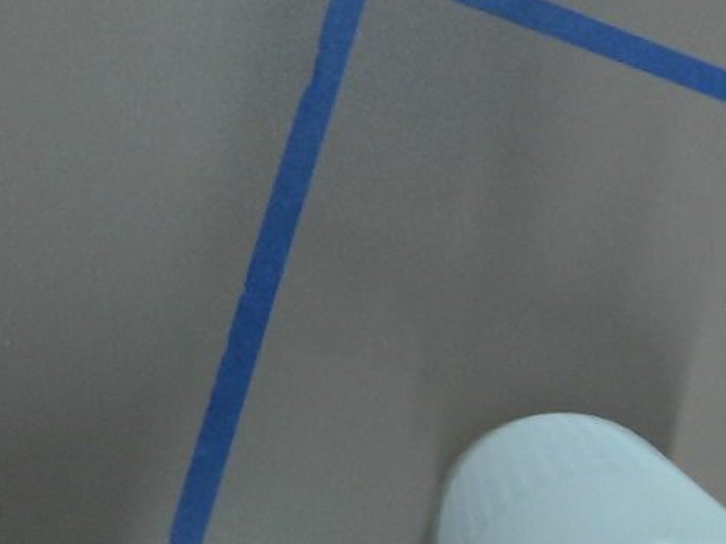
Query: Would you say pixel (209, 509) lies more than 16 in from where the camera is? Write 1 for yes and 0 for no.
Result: 0
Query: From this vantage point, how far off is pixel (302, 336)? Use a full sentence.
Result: The range from the camera to pixel (302, 336) is 21.4 cm.
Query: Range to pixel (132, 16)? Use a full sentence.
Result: The distance between the lens and pixel (132, 16) is 20.7 cm.
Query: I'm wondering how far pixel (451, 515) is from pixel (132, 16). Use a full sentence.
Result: The segment joining pixel (132, 16) and pixel (451, 515) has a length of 16.3 cm.
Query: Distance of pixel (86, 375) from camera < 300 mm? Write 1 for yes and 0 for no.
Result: 1
